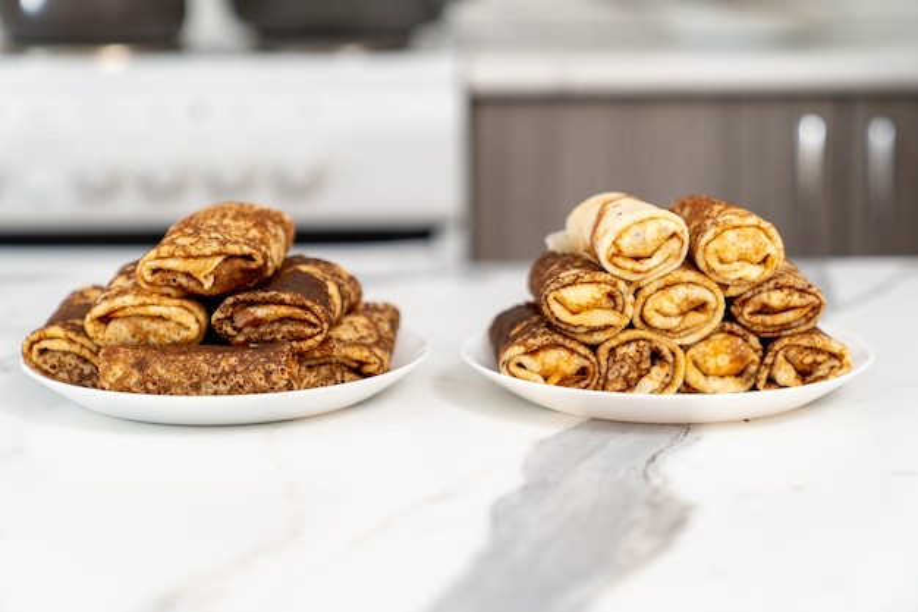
- camera to the rolled crepe at (198,369) distance pls
Answer in mm. Leave out the unit.
= 966
- Measure the straight-line distance from the round white plate at (666,401) to the rolled crepe at (198,369). Answer in mm. Leave out the unit.
= 246
- Give the depth of the white plate at (242,404) relative to the camera. Answer in mm. Leave out the unit.
= 963
- How far does the spot at pixel (491,407) lie from the point of view of this shot (mm)? Leave out the unit.
= 1024
- Where along the depth axis is the round white plate at (666,401), counting from the camera (mm)? Leave out the unit.
= 958
- i need the depth for the spot at pixel (676,354)
Answer in mm. Leave out the unit.
= 980
